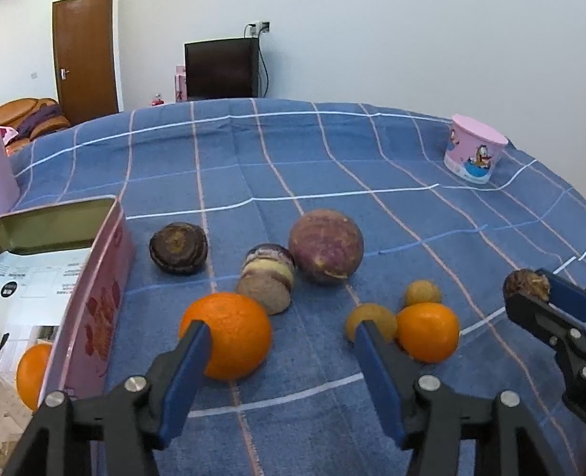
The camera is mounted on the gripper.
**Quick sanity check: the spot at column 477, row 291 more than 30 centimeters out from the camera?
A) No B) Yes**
A) No

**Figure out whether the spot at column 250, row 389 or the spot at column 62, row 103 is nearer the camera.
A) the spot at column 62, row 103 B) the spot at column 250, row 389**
B) the spot at column 250, row 389

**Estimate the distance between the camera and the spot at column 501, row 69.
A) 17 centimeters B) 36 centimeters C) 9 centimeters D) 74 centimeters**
D) 74 centimeters

